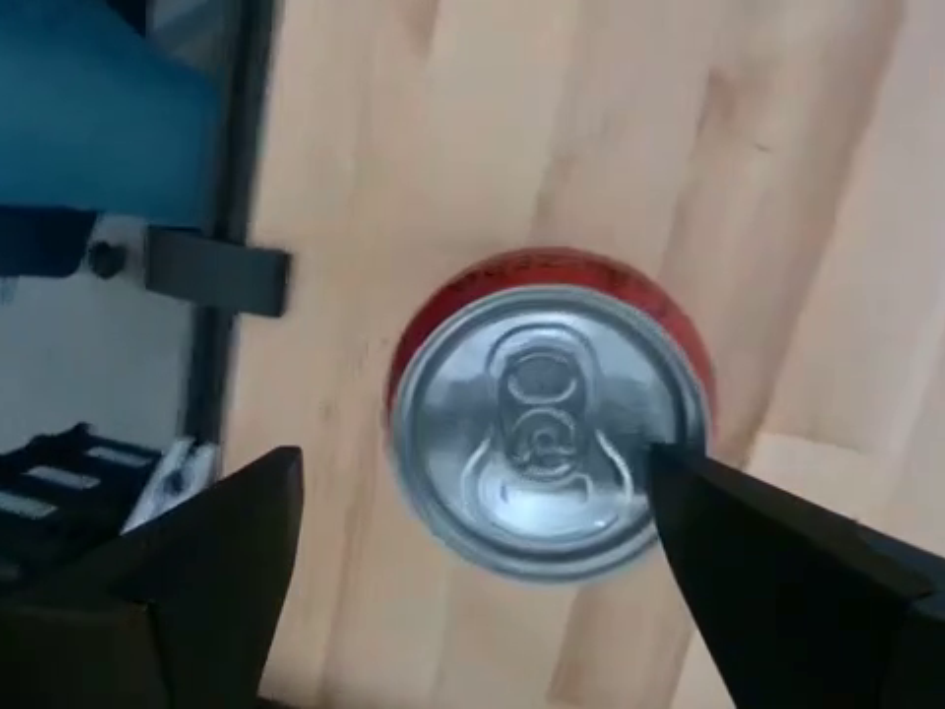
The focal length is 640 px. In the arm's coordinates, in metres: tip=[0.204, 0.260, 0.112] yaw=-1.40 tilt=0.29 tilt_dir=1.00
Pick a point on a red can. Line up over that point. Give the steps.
Red can: pixel (548, 426)
Spot straight below the gripper: (486, 465)
Offset right in the picture ≈ 0.009 m
Offset up in the picture ≈ 0.008 m
Picture right, in the arm's axes = (cos(yaw), sin(yaw)) = (cos(-1.40), sin(-1.40)) = (0.170, -0.985)
Picture up, in the arm's axes = (-sin(yaw), cos(yaw)) = (0.985, 0.170)
Move = offset right × picture right + offset up × picture up = 0.009 × (0.170, -0.985) + 0.008 × (0.985, 0.170) = (0.009, -0.008) m
Target = tip + move = (0.204, 0.260) + (0.009, -0.008) = (0.213, 0.252) m
Distance to move = √(0.009² + (-0.008)²) = 0.012 m
Lined up already (within 0.02 m)? 0.012 < 0.02, so yes
